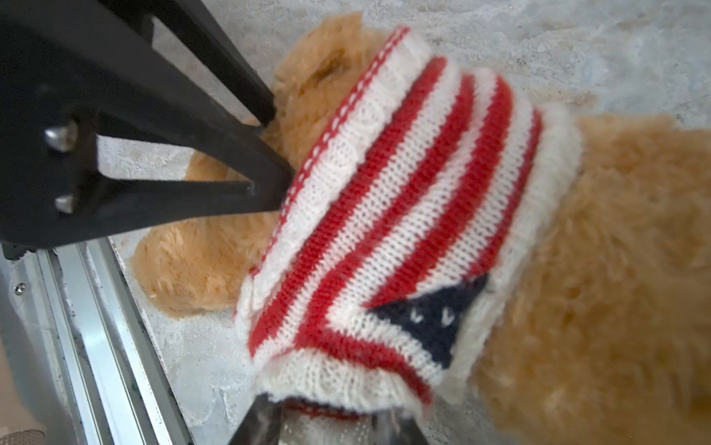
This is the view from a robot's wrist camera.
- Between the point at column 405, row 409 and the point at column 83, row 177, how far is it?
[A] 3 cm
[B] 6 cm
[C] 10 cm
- C
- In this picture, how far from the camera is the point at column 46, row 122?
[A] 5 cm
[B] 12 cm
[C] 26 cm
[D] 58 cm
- A
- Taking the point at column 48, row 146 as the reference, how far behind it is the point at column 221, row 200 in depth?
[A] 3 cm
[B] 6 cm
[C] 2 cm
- A
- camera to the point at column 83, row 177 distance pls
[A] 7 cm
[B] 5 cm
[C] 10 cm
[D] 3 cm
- A
